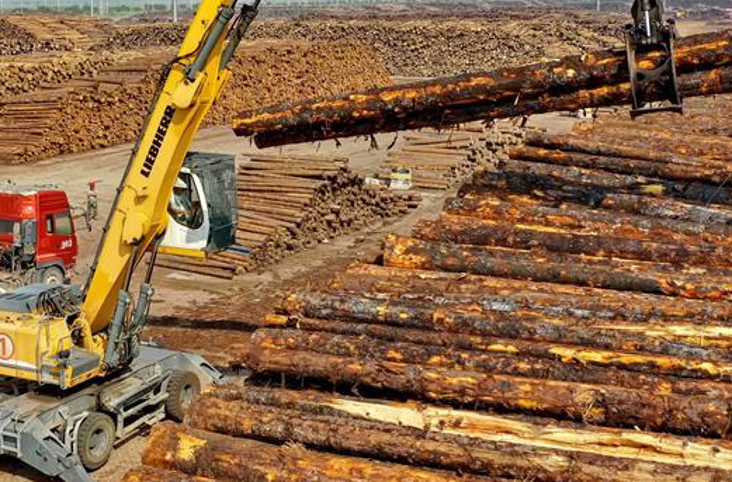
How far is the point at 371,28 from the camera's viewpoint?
6341 centimetres

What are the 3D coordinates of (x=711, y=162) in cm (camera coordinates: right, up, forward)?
(345, 78, 932)

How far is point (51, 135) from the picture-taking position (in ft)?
104

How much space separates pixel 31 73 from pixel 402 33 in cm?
2975

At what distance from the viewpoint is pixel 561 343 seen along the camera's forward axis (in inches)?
257

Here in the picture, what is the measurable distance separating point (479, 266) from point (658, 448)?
265cm

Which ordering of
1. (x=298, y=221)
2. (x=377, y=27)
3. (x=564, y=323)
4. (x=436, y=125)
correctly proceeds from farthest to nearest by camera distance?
(x=377, y=27) > (x=298, y=221) > (x=436, y=125) > (x=564, y=323)

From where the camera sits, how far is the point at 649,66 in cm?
805

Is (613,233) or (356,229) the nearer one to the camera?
(613,233)

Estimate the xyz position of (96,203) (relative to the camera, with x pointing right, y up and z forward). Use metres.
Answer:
(-6.44, 0.93, 23.32)

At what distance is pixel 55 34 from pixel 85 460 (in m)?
52.3

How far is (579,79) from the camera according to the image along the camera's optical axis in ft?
27.7

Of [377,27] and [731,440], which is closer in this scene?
[731,440]

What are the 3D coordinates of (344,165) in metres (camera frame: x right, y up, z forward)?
(-0.48, 1.76, 22.07)

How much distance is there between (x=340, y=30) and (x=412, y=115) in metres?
57.4

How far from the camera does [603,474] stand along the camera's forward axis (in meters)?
5.27

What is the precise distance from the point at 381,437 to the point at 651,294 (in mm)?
2468

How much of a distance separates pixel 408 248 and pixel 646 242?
1971mm

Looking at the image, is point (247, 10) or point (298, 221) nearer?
point (247, 10)

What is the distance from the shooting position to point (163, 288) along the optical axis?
18.5 metres

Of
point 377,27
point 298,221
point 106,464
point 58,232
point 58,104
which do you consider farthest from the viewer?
point 377,27

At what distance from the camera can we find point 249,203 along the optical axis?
2106cm

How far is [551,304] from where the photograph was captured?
6887mm
